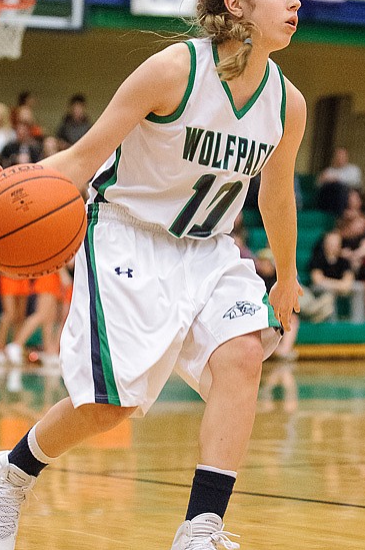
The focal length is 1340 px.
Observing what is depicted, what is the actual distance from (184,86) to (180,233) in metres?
0.41

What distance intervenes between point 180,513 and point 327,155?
17020 millimetres

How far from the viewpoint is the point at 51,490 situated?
521 cm

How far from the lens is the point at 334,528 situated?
14.4 ft

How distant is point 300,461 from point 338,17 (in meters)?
13.1

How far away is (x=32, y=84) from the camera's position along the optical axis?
1960 centimetres

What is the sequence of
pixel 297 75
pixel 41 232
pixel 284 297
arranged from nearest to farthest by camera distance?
pixel 41 232
pixel 284 297
pixel 297 75

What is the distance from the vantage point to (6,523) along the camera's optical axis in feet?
12.3

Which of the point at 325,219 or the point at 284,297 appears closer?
the point at 284,297

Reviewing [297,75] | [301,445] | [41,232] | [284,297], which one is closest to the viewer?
[41,232]

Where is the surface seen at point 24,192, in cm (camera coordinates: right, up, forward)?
(-40, 21, 340)

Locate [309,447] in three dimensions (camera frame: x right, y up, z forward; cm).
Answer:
(64, -87, 678)

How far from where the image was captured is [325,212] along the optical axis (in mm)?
18741

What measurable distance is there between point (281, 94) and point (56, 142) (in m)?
10.3

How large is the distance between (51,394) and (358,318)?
7485 mm

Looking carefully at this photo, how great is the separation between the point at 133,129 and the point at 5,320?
931cm

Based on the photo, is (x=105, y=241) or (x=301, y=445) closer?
(x=105, y=241)

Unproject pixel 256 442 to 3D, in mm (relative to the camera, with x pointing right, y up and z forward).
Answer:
(385, -869, 6965)

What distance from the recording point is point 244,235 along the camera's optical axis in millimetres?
15391

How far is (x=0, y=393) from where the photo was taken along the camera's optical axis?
32.6ft

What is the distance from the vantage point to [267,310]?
12.0 feet

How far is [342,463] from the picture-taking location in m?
6.14

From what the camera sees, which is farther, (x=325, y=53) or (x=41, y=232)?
(x=325, y=53)
